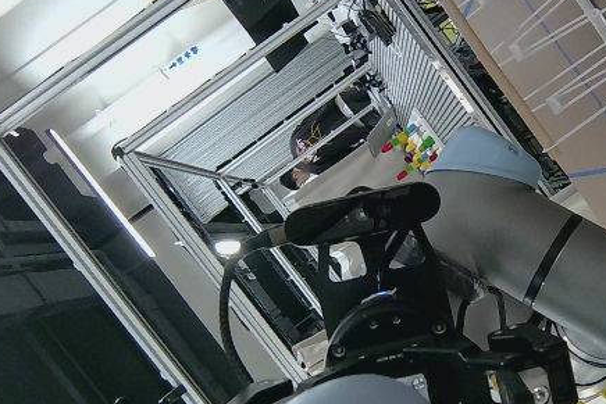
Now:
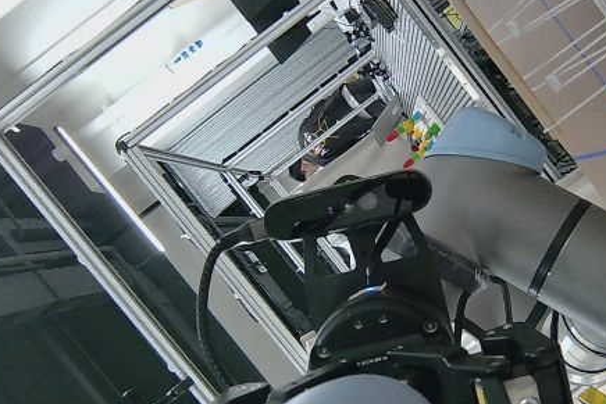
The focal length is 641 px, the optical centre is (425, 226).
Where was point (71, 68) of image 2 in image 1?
[73, 74]
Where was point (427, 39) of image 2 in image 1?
[424, 53]
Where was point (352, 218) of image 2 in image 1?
moved
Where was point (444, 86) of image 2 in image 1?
[439, 100]
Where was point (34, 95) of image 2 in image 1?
[35, 99]
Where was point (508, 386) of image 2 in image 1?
moved
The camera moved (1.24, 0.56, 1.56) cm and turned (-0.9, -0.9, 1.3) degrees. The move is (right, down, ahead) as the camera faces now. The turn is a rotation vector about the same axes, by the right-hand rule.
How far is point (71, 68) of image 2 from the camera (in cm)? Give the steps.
Same point in image 1: (73, 74)
Lens distortion: small
With the camera's turn undone = (73, 74) rotated by (0.9, 0.9, -1.3) degrees = (81, 73)
Shift in x = 81 - 71 = 10 px
Pixels from centre = 81 - 425 = -344 px
Depth = (focal length · move right - pixels from centre · move ahead) / shift = (641 · 1.24 - (-344) · 1.56) / 10 = (794.84 - (-536.64)) / 10 = 1331.48 / 10 = 133.1 cm
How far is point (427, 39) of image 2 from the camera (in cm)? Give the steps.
Same point in image 1: (424, 53)
Lens distortion: small
With the camera's turn undone = (424, 53) rotated by (0.9, 0.9, -1.3) degrees = (430, 42)
Shift in x = 430 - 427 = 3 px, too small to triangulate
Depth ≈ 200.0 cm
